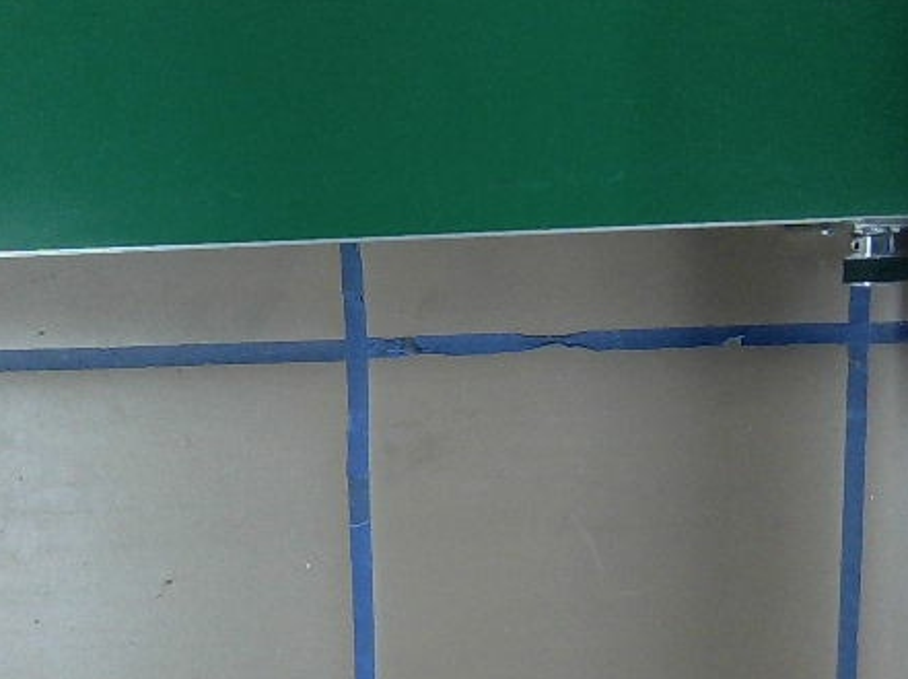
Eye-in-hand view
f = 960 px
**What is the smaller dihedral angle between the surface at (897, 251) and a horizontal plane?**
16°

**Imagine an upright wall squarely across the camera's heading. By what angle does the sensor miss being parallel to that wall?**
83°

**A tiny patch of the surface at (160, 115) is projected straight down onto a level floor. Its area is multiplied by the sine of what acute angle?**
89°

